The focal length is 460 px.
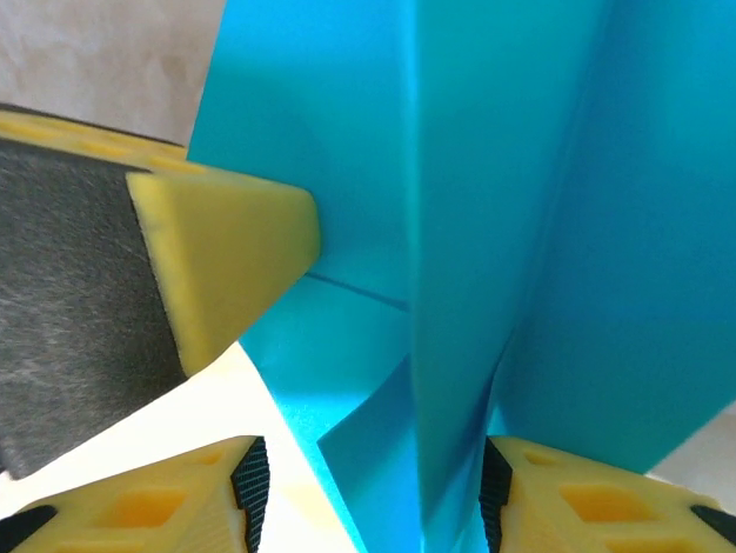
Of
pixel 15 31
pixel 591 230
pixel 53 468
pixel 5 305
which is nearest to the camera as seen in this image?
pixel 5 305

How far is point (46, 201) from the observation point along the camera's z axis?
6.1cm

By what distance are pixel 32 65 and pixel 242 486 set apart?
0.169 metres

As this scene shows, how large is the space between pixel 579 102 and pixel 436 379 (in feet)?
0.182

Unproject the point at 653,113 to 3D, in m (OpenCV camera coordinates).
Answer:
(0.048, -0.027, 0.077)

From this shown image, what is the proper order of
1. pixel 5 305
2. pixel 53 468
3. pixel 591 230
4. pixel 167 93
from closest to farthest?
pixel 5 305, pixel 591 230, pixel 167 93, pixel 53 468

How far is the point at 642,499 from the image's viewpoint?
64 mm

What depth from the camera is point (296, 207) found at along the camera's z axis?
9.1 centimetres

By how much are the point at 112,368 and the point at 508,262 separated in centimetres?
7.0

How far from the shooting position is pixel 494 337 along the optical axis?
0.091 m

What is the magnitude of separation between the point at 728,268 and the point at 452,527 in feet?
0.251

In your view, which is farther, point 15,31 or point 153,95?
point 15,31

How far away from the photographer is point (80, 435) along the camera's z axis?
0.076 meters

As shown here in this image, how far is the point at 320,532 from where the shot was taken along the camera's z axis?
0.466ft

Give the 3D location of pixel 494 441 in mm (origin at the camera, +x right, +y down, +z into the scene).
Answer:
(23, 30, 84)

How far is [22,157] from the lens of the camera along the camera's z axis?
58 millimetres

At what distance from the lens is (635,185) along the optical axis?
3.14 inches

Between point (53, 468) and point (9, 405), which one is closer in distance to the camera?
point (9, 405)

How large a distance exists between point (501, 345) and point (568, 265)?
20mm

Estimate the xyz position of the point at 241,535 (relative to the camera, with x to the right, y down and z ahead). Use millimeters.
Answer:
(-22, 45, 80)

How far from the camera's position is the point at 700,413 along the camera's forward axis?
0.277ft

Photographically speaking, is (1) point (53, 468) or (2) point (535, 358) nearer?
(2) point (535, 358)

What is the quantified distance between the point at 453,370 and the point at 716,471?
0.058 metres
